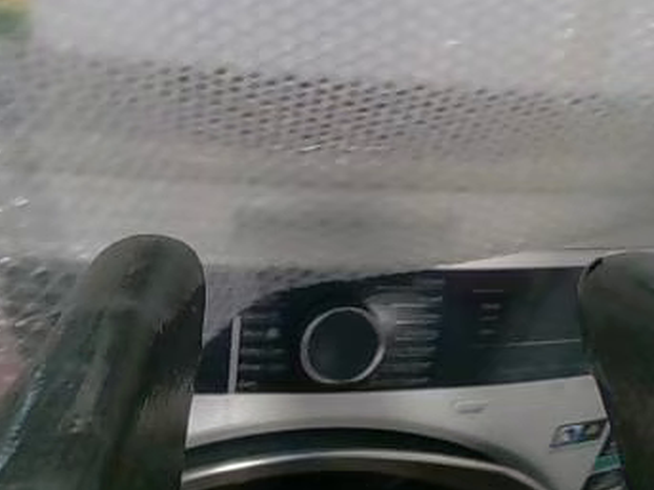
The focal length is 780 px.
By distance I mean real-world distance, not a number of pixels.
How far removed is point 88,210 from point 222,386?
0.515 feet

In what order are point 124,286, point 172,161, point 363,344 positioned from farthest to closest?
point 363,344
point 172,161
point 124,286

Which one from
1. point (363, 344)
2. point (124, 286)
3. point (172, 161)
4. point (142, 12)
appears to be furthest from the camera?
point (363, 344)

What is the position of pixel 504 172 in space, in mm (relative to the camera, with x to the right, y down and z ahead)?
(89, -37, 387)

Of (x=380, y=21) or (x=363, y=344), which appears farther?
(x=363, y=344)

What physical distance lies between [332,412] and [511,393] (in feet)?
0.414

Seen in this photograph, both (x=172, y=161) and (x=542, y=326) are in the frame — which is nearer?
(x=172, y=161)

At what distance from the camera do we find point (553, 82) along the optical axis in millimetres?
351

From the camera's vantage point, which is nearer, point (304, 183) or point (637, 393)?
point (637, 393)

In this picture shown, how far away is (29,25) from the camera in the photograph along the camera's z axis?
11.50 inches

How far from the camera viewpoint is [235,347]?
1.487 feet

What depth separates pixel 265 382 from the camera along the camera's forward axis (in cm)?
47.3

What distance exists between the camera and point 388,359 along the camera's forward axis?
0.486 meters

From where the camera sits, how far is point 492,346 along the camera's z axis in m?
0.502

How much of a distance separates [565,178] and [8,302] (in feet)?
0.907

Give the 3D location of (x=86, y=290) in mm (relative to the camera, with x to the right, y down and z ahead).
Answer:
(-25, 5, 80)

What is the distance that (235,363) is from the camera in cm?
46.0

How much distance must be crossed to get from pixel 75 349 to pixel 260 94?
0.895ft

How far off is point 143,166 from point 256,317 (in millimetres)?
126

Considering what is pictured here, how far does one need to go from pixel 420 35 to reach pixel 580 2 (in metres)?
0.073

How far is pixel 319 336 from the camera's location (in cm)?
45.9

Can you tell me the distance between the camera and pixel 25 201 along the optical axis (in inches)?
13.02

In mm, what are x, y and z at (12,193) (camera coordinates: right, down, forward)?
(-133, -22, 324)
